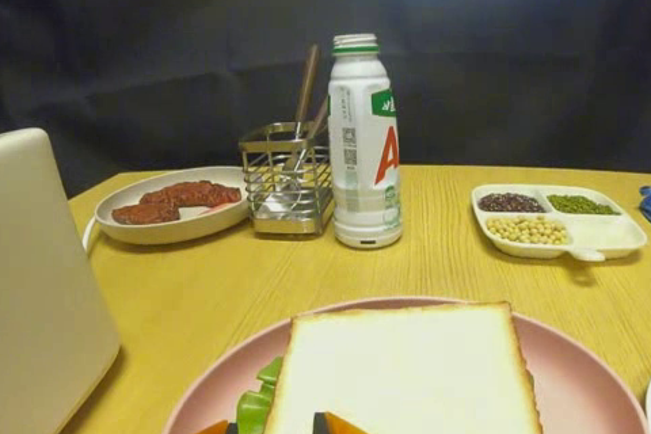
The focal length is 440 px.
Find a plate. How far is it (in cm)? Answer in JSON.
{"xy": [592, 415], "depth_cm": 16.0}
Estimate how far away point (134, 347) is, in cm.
29.8
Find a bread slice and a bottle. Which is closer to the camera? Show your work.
Bread slice: at (417, 372), depth ~ 17.6 cm
Bottle: at (362, 103), depth ~ 33.5 cm
Depths: 17.6 < 33.5
Answer: bread slice
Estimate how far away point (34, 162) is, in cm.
19.8
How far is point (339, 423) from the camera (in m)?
0.142
